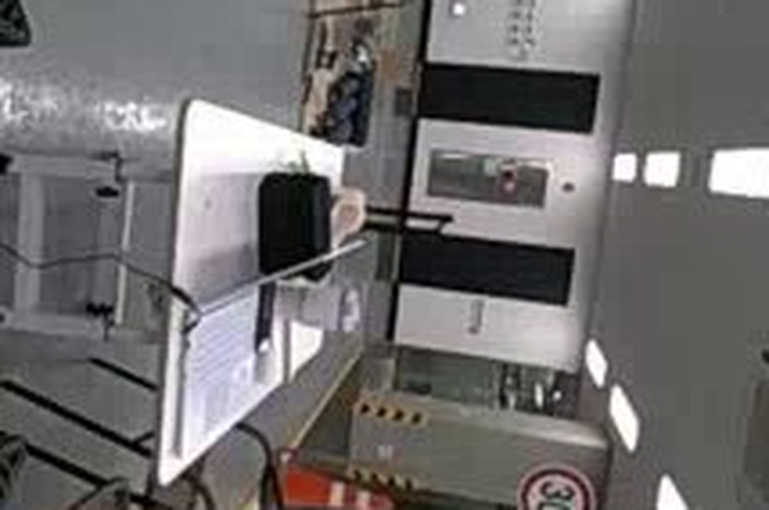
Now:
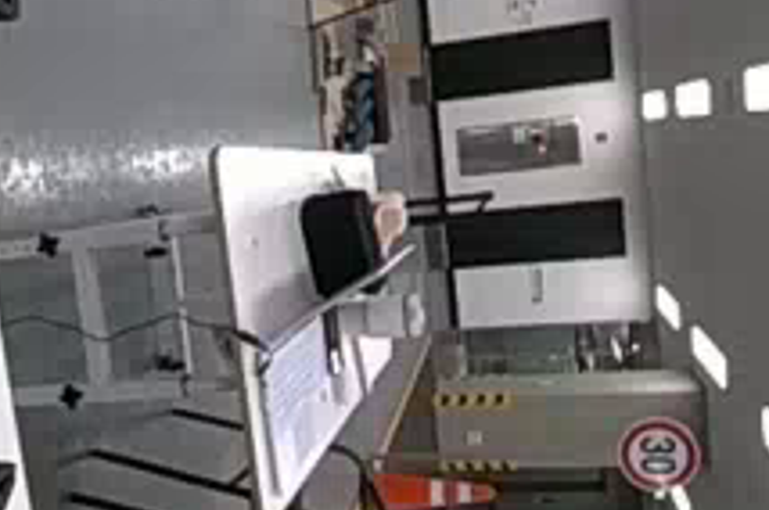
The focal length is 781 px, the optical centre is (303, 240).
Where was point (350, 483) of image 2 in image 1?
[254, 468]
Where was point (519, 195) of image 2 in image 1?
[477, 226]
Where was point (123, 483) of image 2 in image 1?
[28, 420]
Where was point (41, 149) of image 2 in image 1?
[15, 69]
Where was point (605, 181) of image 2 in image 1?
[562, 230]
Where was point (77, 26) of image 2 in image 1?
out of view
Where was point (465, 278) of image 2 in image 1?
[409, 295]
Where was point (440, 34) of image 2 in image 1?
[436, 52]
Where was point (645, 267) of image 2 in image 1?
[582, 320]
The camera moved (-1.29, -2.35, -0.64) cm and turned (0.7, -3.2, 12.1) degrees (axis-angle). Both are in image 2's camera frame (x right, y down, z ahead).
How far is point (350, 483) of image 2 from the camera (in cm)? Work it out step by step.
In image 1: (254, 468)
Lens distortion: small
Corrected for the turn = (254, 468) rotated by (-0.7, 3.2, -12.1) degrees = (347, 479)
Disparity in y = 479 - 483 = -4 px, too small to triangulate
Depth by eye: about 480.9 cm
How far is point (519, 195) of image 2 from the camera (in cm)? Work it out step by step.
In image 1: (477, 226)
Lens distortion: small
Corrected for the turn = (477, 226) rotated by (-0.7, 3.2, -12.1) degrees = (517, 194)
Disparity in x = 517 - 519 = -2 px, too small to triangulate
Depth by eye: about 802.0 cm
